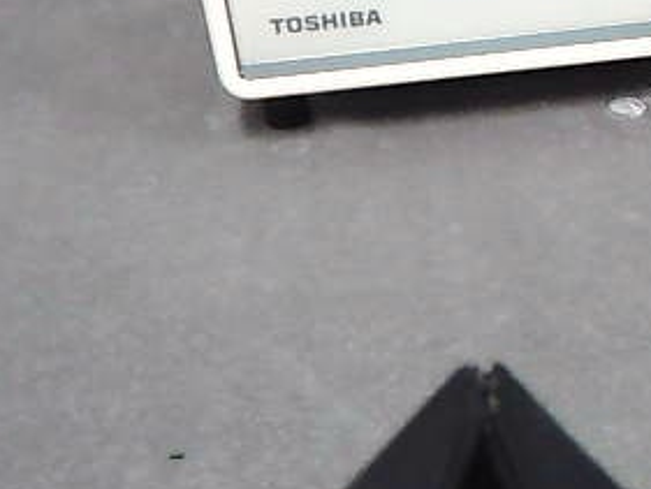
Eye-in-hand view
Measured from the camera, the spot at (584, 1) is 385 millimeters away.
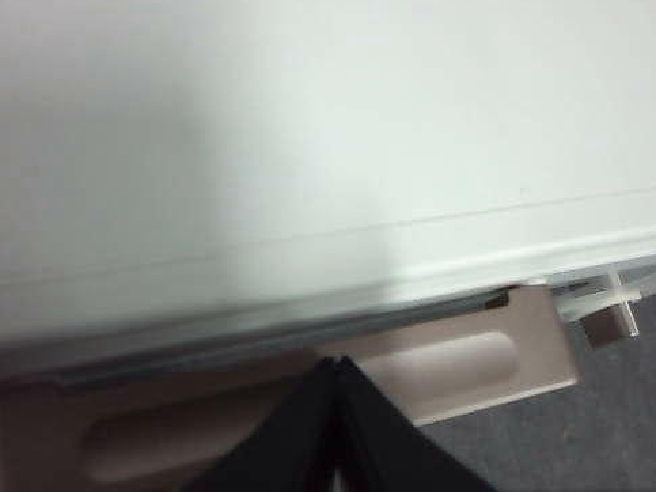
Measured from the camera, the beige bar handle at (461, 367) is 144 millimeters away.
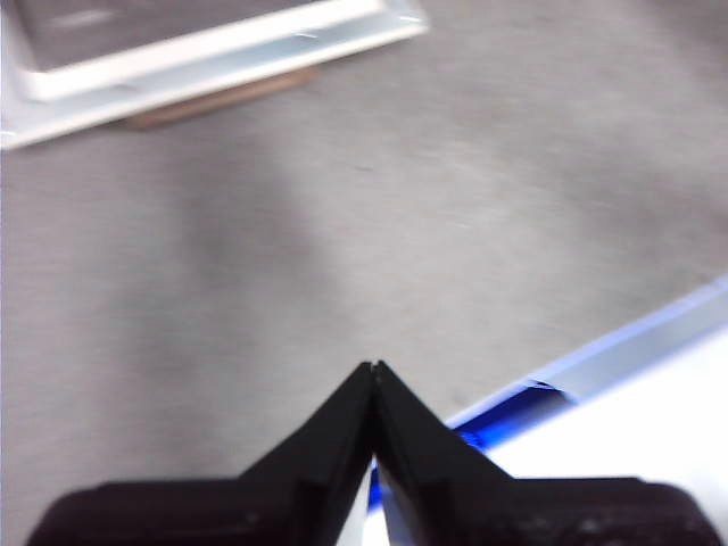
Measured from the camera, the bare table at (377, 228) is 361 millimeters away.
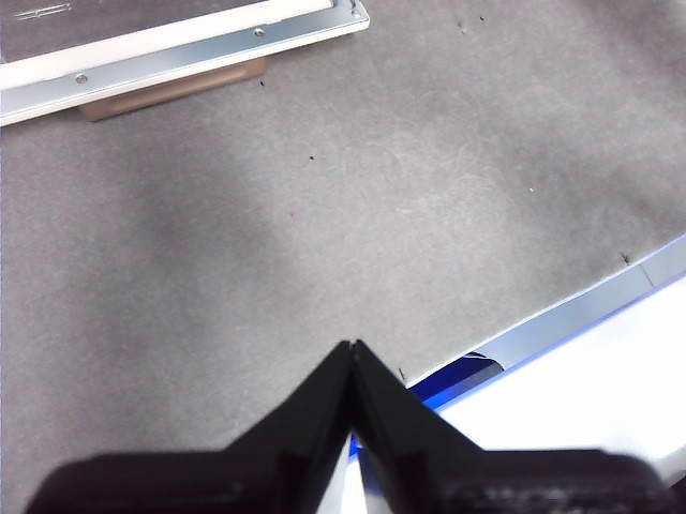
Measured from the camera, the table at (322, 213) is 359 millimeters away.
